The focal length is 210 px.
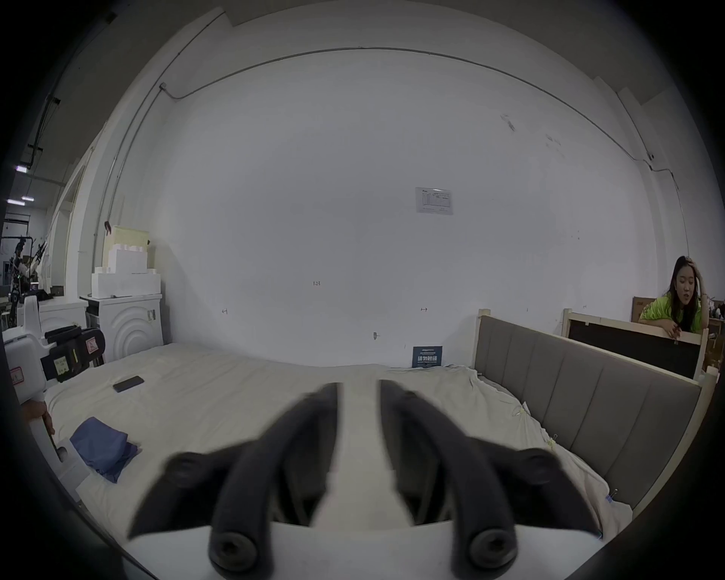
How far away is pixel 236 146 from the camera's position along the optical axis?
3.923 ft

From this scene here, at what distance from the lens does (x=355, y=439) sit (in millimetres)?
541

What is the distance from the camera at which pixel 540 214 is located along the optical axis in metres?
1.141

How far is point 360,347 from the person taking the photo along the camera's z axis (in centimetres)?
120.9

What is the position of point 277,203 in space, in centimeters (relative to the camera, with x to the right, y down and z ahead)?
(-53.4, -54.4, 120.3)

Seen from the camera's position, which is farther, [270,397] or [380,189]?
[380,189]

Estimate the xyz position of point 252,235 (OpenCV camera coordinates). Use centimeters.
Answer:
(-69.5, -34.6, 121.5)

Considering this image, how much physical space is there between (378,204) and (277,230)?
0.624 meters

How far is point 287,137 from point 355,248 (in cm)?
95.5

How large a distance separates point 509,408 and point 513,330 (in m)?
0.325

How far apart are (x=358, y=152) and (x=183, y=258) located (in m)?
1.474

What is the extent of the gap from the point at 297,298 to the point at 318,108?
1.368 m

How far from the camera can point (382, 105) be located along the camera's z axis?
1.156m

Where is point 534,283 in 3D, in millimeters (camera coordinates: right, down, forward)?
(1164, -46, 1160)

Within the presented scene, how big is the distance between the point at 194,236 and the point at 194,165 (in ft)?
2.184

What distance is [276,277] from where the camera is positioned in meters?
1.217

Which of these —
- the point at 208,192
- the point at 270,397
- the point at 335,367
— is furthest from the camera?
the point at 208,192

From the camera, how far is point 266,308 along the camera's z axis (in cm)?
122.4

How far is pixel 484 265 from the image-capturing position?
1173 mm

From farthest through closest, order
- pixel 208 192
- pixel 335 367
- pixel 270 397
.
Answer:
pixel 208 192 → pixel 335 367 → pixel 270 397

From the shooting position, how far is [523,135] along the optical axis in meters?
1.122
